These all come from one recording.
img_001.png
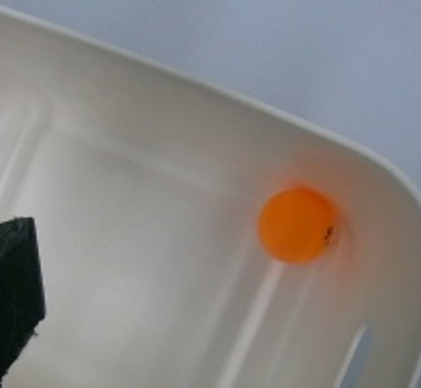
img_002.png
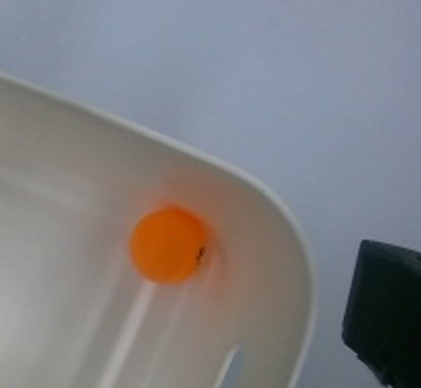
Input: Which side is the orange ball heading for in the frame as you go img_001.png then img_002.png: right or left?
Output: Left.
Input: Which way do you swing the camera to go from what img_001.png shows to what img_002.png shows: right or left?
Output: Right.
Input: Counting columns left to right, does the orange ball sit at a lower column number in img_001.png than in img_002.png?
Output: No.
